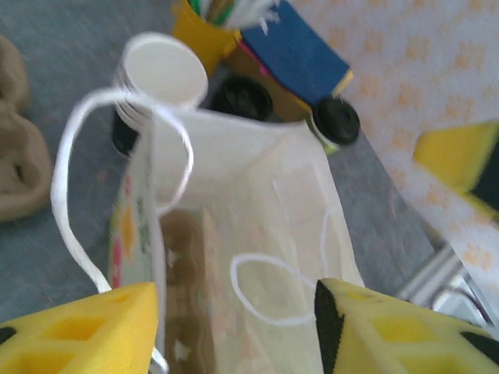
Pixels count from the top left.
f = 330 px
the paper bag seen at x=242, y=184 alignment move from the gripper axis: Right 8 mm; down 75 mm
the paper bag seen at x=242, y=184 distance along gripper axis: 216 mm
